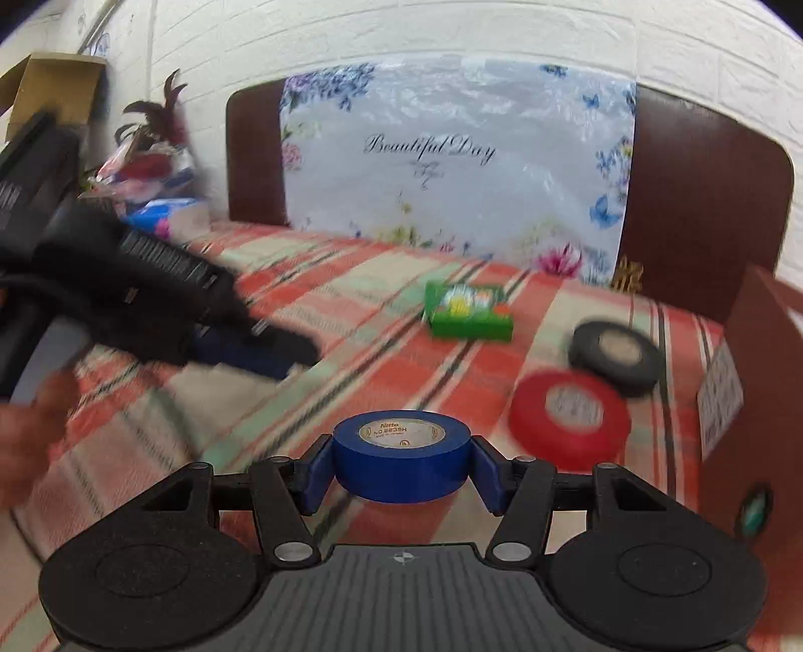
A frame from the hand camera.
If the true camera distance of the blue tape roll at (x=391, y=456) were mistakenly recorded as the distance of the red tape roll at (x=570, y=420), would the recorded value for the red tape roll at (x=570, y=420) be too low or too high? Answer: Too low
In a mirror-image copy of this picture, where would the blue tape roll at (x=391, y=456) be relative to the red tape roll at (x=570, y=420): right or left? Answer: Right
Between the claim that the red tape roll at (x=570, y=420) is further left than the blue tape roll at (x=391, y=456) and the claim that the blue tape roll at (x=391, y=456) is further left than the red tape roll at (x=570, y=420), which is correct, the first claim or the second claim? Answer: The second claim
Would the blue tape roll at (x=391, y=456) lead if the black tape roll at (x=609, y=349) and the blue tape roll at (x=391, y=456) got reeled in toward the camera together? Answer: Yes
